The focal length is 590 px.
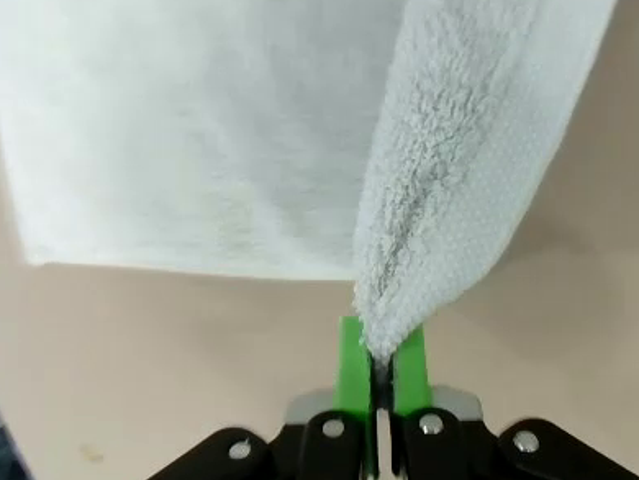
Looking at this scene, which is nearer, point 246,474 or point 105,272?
point 246,474

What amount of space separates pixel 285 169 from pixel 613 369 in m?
0.156

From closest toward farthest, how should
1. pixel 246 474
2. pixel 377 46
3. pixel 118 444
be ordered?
pixel 246 474 < pixel 377 46 < pixel 118 444

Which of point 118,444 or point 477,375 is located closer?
point 477,375

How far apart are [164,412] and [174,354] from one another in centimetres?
4.9

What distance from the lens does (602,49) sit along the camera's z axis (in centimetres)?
17.2

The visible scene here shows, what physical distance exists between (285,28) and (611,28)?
11.5 cm

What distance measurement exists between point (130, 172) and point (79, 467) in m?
0.263

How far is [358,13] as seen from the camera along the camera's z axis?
7.75 inches

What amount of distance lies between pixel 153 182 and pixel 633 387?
0.226 metres

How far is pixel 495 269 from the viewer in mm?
219

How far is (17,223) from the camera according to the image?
30.9 centimetres

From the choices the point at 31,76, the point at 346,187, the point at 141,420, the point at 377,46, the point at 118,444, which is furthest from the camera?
the point at 118,444

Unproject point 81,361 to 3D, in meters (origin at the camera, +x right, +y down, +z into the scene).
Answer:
(-0.145, 0.075, 0.338)

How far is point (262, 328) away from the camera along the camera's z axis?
0.892 ft

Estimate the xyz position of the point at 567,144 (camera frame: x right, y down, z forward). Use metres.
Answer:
(0.085, -0.032, 0.190)

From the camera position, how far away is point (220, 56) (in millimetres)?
222

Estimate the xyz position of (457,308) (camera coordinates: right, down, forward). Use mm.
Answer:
(55, 28, 233)

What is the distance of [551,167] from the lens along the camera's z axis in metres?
0.195

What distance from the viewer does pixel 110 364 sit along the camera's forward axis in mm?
328

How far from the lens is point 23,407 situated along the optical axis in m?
0.397

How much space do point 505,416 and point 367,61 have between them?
16.2cm

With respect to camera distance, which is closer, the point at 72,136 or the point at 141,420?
the point at 72,136
